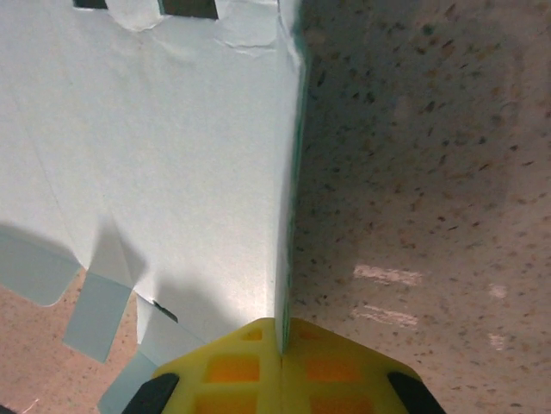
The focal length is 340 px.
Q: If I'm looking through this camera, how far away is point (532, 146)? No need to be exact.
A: 10 centimeters
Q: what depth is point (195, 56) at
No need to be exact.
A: 13 centimeters
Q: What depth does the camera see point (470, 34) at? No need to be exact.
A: 10 centimeters
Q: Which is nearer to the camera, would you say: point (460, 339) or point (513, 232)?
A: Point (513, 232)
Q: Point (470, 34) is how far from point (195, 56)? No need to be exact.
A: 9 centimeters
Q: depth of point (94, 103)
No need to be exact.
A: 16 centimeters
